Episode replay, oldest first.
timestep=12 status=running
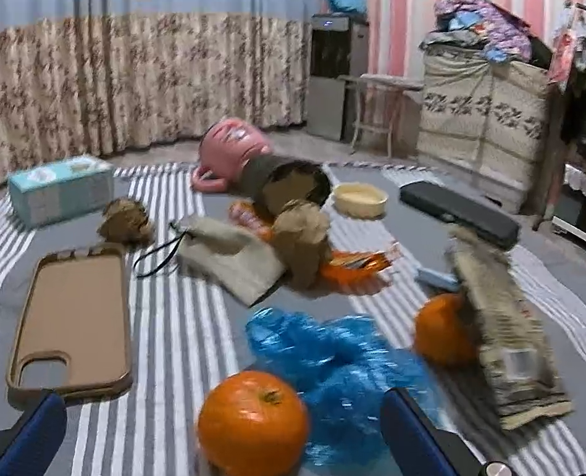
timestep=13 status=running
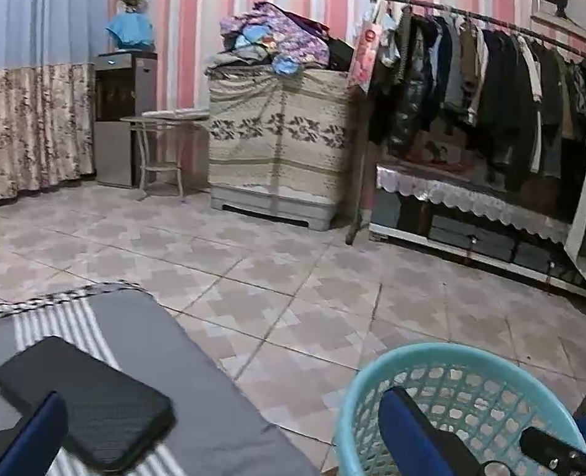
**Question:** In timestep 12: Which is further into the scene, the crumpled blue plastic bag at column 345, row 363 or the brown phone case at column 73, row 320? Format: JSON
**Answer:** {"value": "brown phone case"}

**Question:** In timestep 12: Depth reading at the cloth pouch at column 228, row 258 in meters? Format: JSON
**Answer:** {"value_m": 0.281}

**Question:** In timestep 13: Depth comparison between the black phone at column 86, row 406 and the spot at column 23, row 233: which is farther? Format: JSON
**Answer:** {"value": "spot at column 23, row 233"}

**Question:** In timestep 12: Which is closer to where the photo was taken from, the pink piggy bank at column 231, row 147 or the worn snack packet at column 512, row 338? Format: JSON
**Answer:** {"value": "worn snack packet"}

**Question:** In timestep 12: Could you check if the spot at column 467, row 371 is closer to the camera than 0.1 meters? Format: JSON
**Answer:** {"value": false}

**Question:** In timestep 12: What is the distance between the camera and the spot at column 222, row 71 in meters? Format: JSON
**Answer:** {"value_m": 2.612}

